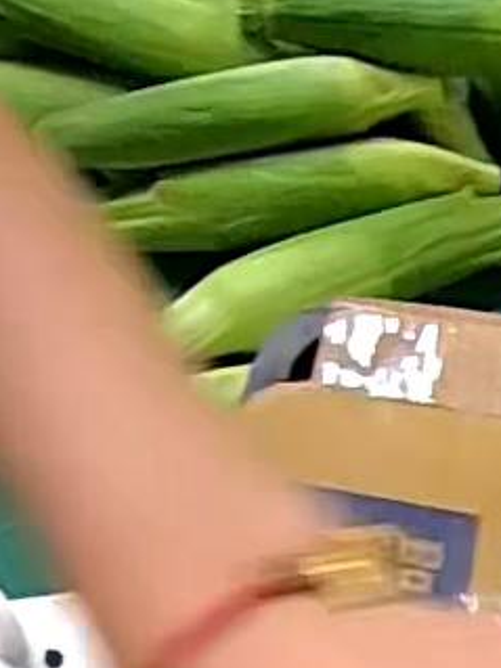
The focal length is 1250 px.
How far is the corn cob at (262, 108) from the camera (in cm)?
75.6
